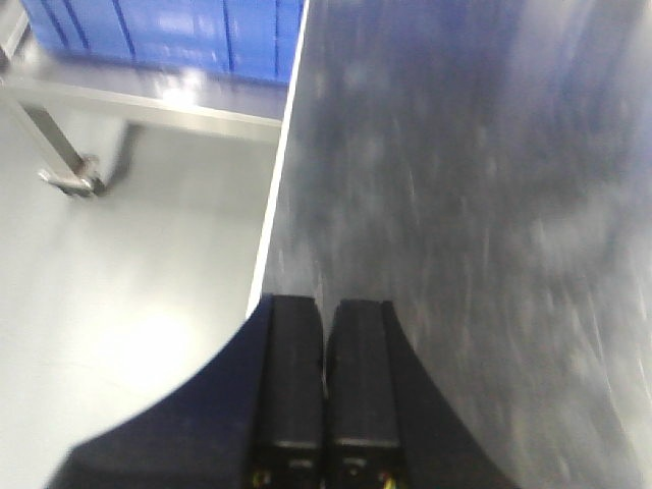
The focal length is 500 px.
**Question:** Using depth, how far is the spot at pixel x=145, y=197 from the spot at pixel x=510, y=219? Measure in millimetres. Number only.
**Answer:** 992

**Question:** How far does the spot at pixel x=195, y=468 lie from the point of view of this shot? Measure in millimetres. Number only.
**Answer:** 61

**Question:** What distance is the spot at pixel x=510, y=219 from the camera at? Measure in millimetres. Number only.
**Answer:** 224

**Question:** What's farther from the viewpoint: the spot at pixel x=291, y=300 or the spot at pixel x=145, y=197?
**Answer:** spot at pixel x=145, y=197

